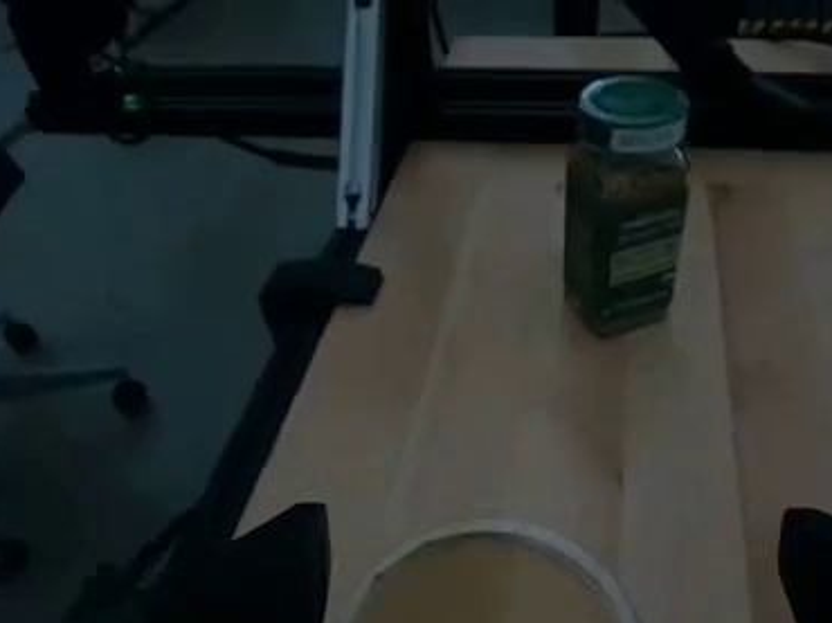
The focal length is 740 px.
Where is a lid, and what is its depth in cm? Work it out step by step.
Location: (630, 104)
Edge pixels: (581, 114), (686, 114)
Span in pixels = 686 − 581 = 105 px
Physical span ≈ 4.1 cm
Distance = focal length × physical span / span in pixels = 740 × 4.1 / 105 = 28.9 cm
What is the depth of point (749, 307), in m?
0.37
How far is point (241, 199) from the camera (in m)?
2.02
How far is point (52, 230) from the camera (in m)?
1.95
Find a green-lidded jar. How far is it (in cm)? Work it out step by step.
Location: (624, 217)
Edge pixels: (626, 77), (626, 331)
Span in pixels = 331 − 77 = 254 px
Physical span ≈ 11.2 cm
Distance = focal length × physical span / span in pixels = 740 × 11.2 / 254 = 32.6 cm
